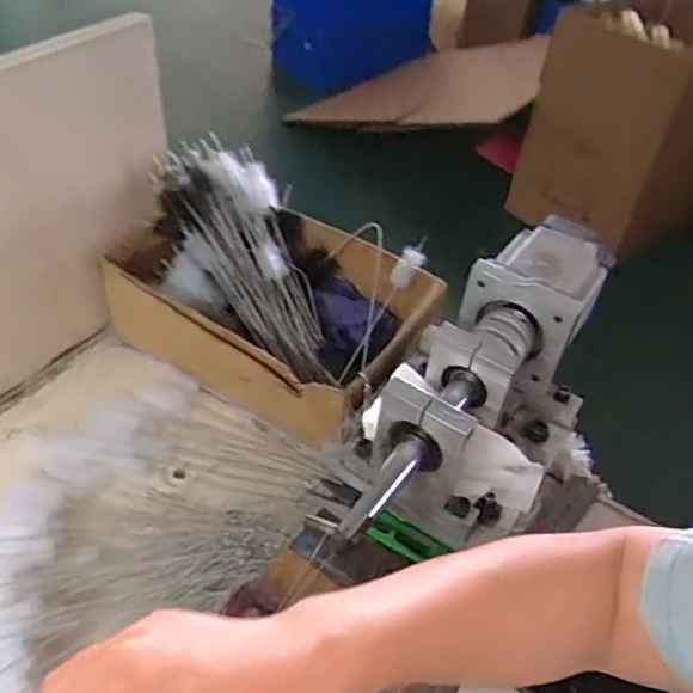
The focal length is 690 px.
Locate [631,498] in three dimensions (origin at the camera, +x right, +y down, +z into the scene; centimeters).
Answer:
(87.2, 46.6, 211.4)

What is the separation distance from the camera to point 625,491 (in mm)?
2127

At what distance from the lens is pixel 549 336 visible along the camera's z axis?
524mm

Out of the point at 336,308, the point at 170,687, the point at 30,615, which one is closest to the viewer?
the point at 170,687

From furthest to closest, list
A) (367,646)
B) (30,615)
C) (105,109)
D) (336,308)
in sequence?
(336,308) → (105,109) → (30,615) → (367,646)

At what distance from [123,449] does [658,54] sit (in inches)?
71.03

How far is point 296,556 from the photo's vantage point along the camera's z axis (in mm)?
491

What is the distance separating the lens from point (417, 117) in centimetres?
217.8

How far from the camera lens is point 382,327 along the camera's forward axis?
69.6 centimetres

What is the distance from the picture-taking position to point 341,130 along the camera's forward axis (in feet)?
8.025

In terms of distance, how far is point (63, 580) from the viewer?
1.599 feet

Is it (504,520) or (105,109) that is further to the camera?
(105,109)

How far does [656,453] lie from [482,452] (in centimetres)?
181.2

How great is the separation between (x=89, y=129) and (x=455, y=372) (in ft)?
1.227

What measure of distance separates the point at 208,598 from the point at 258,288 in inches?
11.12

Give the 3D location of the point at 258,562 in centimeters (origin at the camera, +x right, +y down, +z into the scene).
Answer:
(-6.8, 16.6, 53.1)

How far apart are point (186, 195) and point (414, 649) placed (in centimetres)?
48.4

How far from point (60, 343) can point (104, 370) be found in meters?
0.048

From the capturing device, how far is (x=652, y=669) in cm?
37.1

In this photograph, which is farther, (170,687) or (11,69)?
(11,69)

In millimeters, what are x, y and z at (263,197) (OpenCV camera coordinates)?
(-84, -151, 700)

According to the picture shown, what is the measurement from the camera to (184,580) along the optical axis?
50.8 centimetres
